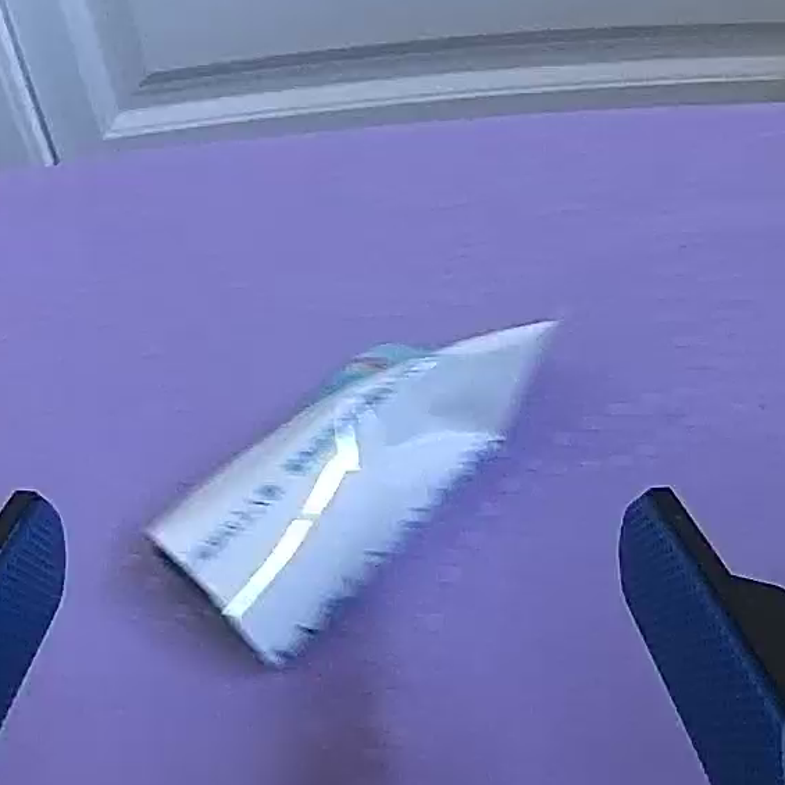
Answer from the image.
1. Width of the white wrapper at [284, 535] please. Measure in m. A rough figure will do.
0.03 meters
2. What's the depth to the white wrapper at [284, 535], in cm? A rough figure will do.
16 centimeters
